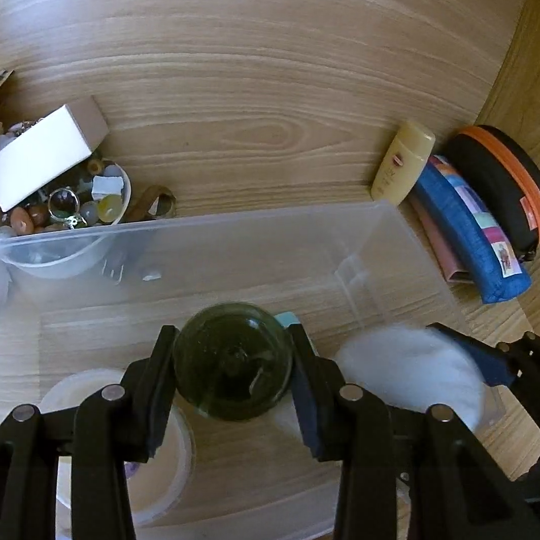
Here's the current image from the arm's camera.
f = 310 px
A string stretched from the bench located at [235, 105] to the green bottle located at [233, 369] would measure 0.208m.
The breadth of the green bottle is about 0.036m.
